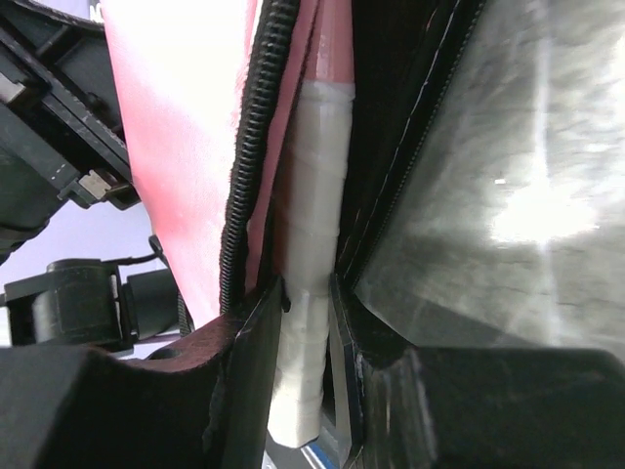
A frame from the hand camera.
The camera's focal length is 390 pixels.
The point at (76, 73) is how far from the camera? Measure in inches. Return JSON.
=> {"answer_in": 6.0}
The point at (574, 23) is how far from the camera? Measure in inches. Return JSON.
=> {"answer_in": 3.0}
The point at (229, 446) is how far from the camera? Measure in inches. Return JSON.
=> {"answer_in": 2.8}
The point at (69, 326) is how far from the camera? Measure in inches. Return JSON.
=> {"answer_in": 11.9}
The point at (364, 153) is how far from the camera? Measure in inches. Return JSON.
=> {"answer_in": 5.4}
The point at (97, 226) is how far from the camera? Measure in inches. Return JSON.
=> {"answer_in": 23.5}
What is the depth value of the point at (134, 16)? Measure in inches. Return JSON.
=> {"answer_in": 4.7}
